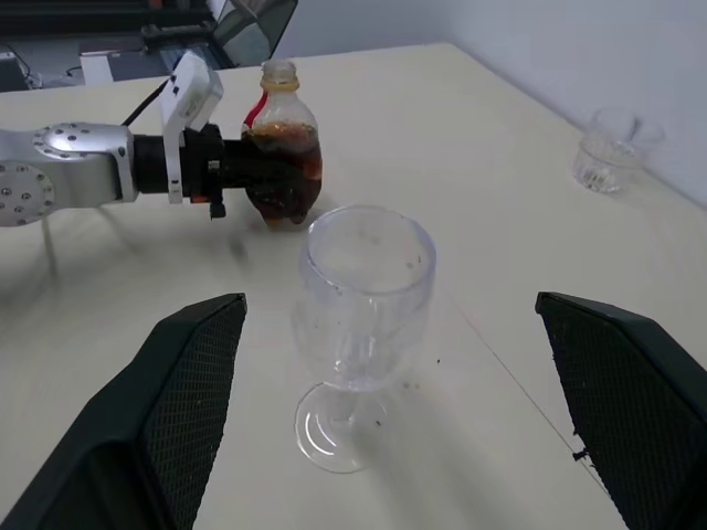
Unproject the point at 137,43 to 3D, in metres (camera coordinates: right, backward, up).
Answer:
(-0.496, -1.042, 0.525)

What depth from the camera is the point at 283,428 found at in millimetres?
306

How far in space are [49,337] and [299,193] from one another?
0.773 ft

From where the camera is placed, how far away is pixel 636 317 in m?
0.08

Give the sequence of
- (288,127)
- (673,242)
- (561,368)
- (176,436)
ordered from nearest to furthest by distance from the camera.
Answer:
(176,436), (561,368), (288,127), (673,242)

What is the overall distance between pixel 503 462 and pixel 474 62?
2.354 feet

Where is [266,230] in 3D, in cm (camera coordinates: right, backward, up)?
(-7.9, -44.1, 3.3)

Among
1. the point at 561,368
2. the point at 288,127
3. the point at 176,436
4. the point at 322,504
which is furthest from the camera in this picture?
the point at 288,127

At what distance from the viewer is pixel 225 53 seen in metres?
0.99

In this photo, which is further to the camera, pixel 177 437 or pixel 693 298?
pixel 693 298

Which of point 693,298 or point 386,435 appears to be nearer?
point 386,435

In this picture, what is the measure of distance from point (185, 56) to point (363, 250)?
0.22 meters

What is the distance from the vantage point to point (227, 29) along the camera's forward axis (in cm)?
100.3

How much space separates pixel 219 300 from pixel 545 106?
2.452ft

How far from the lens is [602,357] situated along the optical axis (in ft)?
0.26

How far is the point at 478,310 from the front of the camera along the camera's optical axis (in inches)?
15.57

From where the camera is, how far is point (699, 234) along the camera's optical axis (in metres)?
0.51

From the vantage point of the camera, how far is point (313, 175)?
0.41 meters

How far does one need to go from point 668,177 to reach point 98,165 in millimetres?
664

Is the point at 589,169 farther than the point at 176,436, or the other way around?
the point at 589,169

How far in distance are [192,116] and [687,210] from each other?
1.917ft

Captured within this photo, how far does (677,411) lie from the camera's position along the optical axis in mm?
62

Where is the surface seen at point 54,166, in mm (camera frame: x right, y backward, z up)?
(-208, -312, 69)
